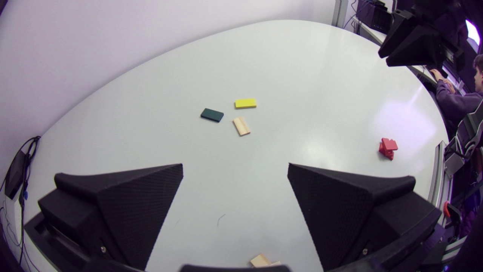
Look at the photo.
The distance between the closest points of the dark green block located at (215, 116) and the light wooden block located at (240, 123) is 24 mm.
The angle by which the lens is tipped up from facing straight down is 35°.
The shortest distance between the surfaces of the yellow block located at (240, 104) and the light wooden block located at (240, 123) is 28 mm.
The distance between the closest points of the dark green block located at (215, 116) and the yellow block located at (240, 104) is 32 mm.
